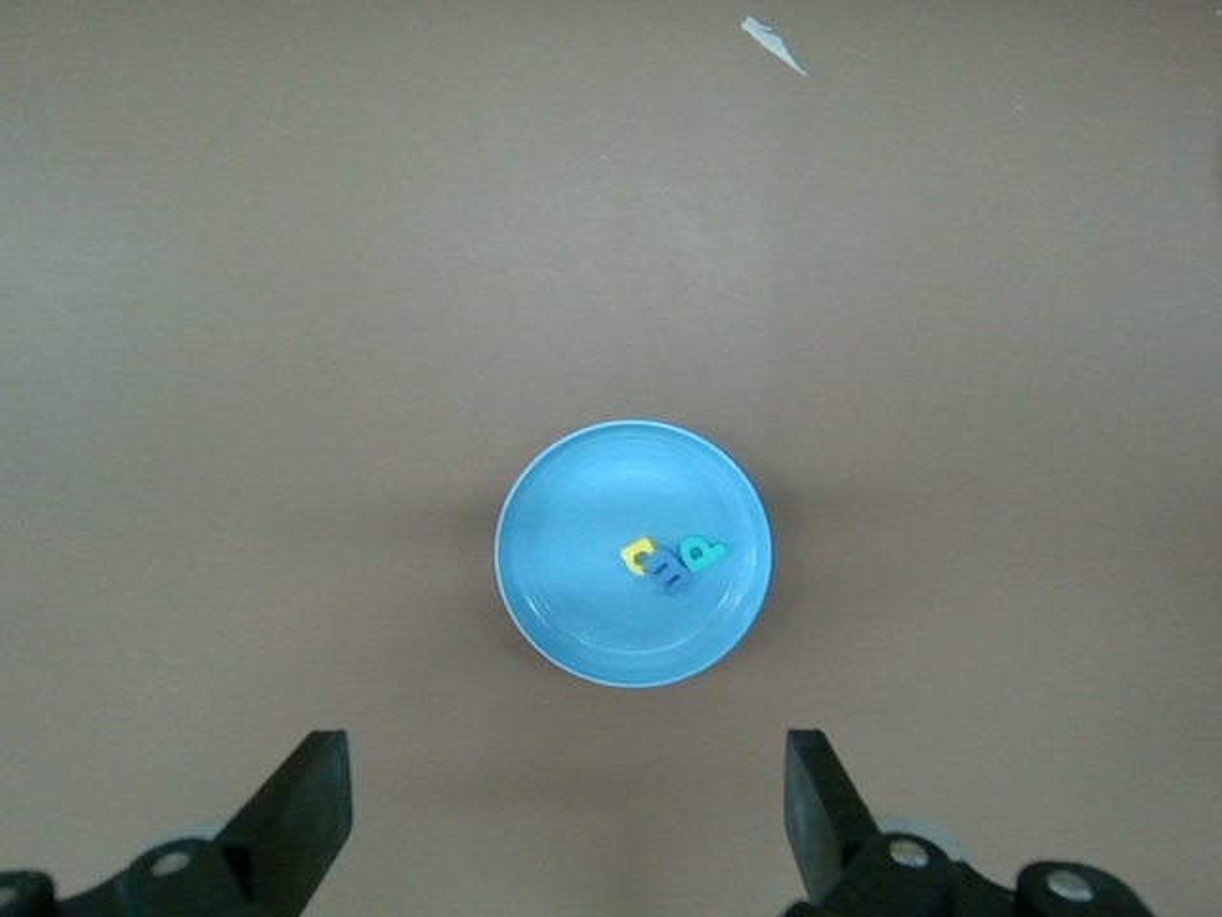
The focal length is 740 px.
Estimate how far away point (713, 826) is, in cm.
58.7
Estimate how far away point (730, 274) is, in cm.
52.0
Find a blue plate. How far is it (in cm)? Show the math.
Location: (621, 482)
Edges: (495, 554), (770, 554)
Size in the image = 770 − 495 = 275 px
True size ≈ 19.7 cm
Depth = focal length × true size ÷ size in the image = 740 × 19.7 ÷ 275 = 53.0 cm
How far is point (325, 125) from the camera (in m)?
0.51
